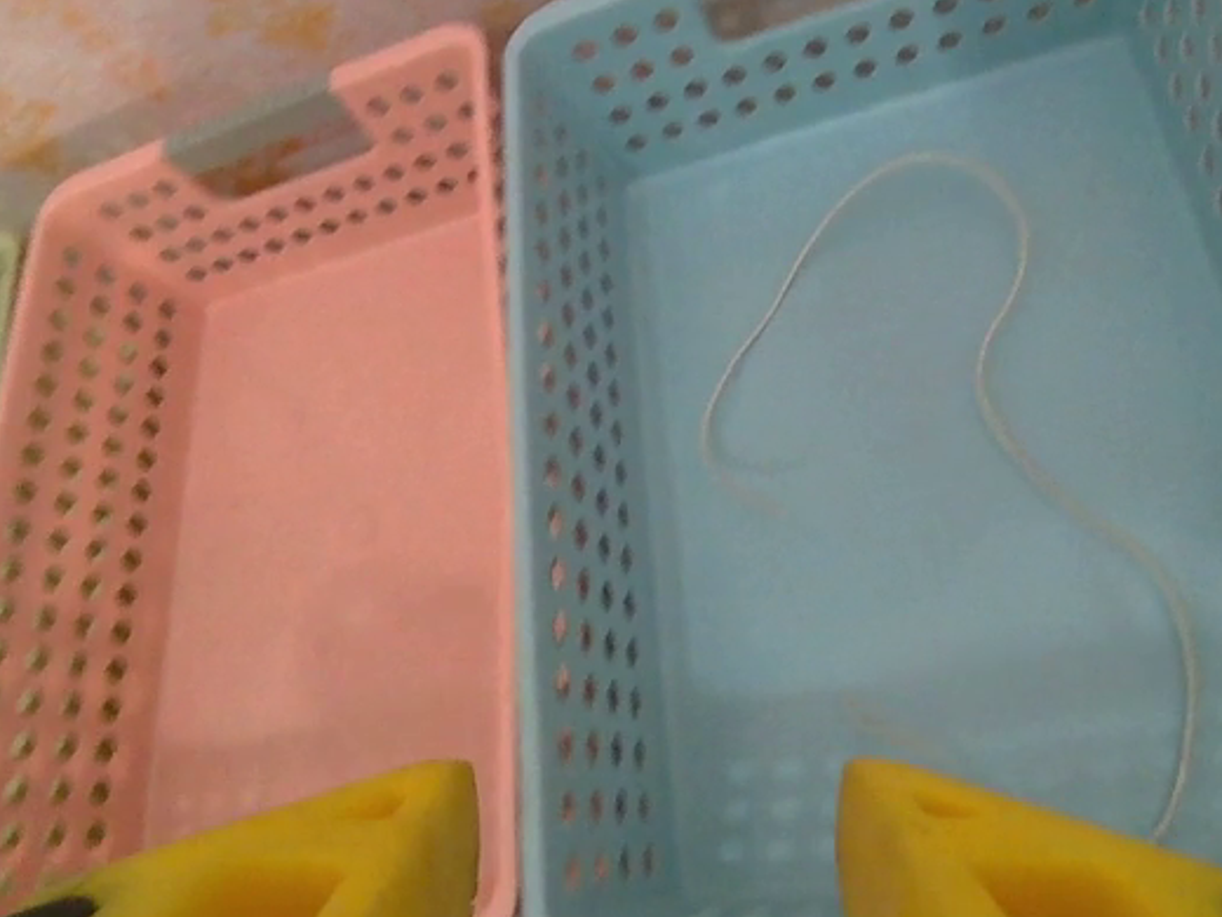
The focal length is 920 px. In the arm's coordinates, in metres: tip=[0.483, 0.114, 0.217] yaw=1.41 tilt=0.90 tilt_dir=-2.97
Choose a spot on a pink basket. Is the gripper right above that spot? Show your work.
Pink basket: pixel (236, 586)
Going straight down, the gripper lands at: (914, 818)
Gap right in the picture ~ -0.261 m
Gap up in the picture ~ 0.088 m
Picture right, in the arm's axes = (cos(yaw), sin(yaw)) = (cos(1.41), sin(1.41)) = (0.160, 0.987)
Picture up, in the arm's axes = (-sin(yaw), cos(yaw)) = (-0.987, 0.160)
Move = gap right * picture right + gap up * picture up = -0.261 * (0.160, 0.987) + 0.088 * (-0.987, 0.160) = (-0.129, -0.244) m
Target = tip + move = (0.483, 0.114) + (-0.129, -0.244) = (0.354, -0.130) m
Distance to move = sqrt((-0.129)**2 + (-0.244)**2) = 0.276 m
Lined up (within 0.02 m)? 0.276 >= 0.02, so no
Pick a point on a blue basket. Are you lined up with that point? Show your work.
Blue basket: pixel (1197, 367)
Going straight down, the gripper lands at: (914, 818)
Gap right in the picture ~ 0.095 m
Gap up in the picture ~ 0.124 m
Picture right, in the arm's axes = (cos(yaw), sin(yaw)) = (cos(1.41), sin(1.41)) = (0.160, 0.987)
Picture up, in the arm's axes = (-sin(yaw), cos(yaw)) = (-0.987, 0.160)
Move = gap right * picture right + gap up * picture up = 0.095 * (0.160, 0.987) + 0.124 * (-0.987, 0.160) = (-0.107, 0.114) m
Target = tip + move = (0.483, 0.114) + (-0.107, 0.114) = (0.376, 0.228) m
Distance to move = sqrt((-0.107)**2 + 0.114**2) = 0.156 m
Lined up (within 0.02 m)? 0.156 >= 0.02, so no
